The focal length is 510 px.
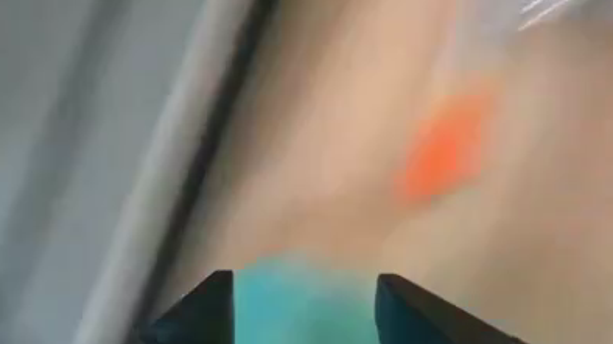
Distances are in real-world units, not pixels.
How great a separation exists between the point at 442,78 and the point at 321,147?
0.201 feet

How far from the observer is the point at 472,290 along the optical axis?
0.683ft

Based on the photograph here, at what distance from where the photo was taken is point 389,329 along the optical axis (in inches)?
3.79

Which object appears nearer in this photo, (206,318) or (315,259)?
(206,318)

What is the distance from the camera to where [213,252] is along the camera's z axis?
0.852 feet

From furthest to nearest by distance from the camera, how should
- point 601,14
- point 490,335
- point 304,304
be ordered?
point 304,304
point 601,14
point 490,335

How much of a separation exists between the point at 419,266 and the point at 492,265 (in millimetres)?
29

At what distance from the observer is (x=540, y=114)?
208mm

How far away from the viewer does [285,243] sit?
9.64 inches

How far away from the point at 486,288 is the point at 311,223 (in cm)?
8.1

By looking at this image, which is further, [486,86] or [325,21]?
[325,21]

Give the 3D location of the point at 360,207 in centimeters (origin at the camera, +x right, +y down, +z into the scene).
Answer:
(2.4, 1.7, 23.2)

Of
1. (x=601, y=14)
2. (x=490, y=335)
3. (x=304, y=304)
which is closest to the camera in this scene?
(x=490, y=335)

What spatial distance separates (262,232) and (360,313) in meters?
0.063

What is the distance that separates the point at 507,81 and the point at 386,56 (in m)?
0.053

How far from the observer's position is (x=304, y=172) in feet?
0.807

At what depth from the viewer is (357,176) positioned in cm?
23.5

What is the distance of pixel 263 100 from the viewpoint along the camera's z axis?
0.260m

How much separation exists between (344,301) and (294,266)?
0.030 meters

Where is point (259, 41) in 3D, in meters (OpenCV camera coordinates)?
(-0.025, -0.067, 0.265)

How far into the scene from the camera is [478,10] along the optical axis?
223mm

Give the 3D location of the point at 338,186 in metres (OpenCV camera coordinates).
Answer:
(0.014, 0.007, 0.238)

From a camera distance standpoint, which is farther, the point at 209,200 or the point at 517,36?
the point at 209,200
